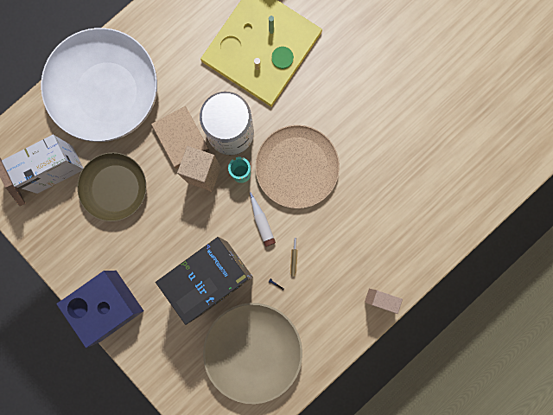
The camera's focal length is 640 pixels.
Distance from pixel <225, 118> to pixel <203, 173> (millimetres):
85mm
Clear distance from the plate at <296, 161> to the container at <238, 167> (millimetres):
7mm
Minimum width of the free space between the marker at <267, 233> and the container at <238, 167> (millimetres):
19mm
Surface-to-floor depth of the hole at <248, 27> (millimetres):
8mm
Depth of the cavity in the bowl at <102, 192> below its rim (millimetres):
21mm
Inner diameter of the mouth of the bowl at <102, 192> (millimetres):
104mm
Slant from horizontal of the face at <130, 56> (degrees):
33°
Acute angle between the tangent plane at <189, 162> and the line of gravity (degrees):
90°
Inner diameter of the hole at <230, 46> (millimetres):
34mm
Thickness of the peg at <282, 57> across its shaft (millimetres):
35mm
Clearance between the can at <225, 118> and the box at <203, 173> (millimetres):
21mm
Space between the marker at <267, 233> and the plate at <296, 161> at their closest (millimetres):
18mm
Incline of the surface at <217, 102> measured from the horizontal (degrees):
0°
